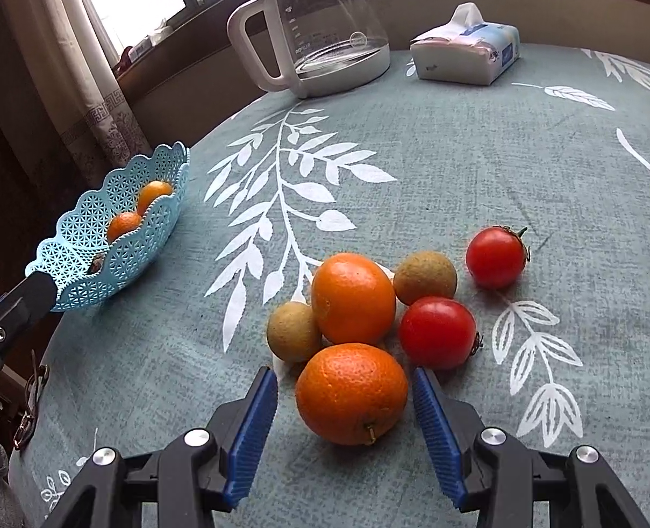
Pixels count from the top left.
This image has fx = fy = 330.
Relative to the camera, is the point at (484, 35) nearer than the point at (175, 389)?
No
Please report the distance between the lens and the point at (594, 142). Measure in centimetres.
17.1cm
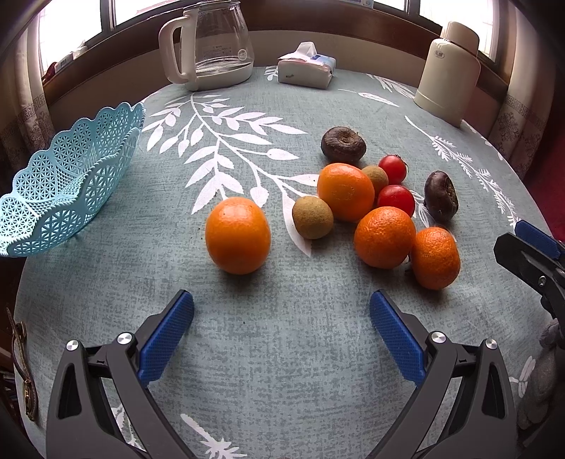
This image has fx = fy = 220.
Relative to the camera, is the point at (286, 372) nearer than the point at (358, 209)?
Yes
Please report the distance between the lens and the point at (196, 100). Measure in centimetres.
28.0cm
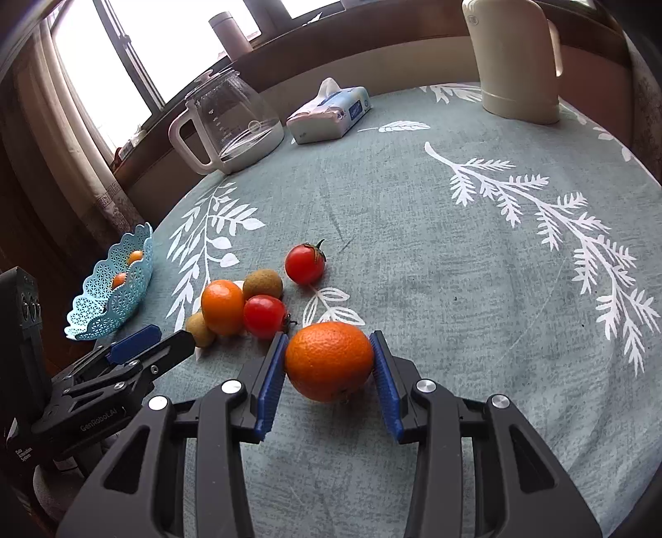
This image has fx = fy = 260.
Relative to the camera, is the point at (200, 196) nearer than the point at (495, 363)?
No
Please report the distance between the lens and the point at (532, 317). Measure in centimetres.
10.2cm
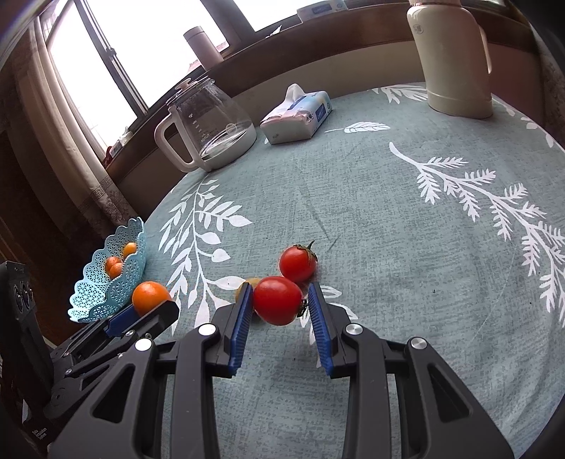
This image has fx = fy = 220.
Relative to the camera, is the point at (445, 196) nearer than the point at (146, 189)?
Yes
Please report the distance between the lens and the point at (186, 155). Measure in centimetres.
70.3cm
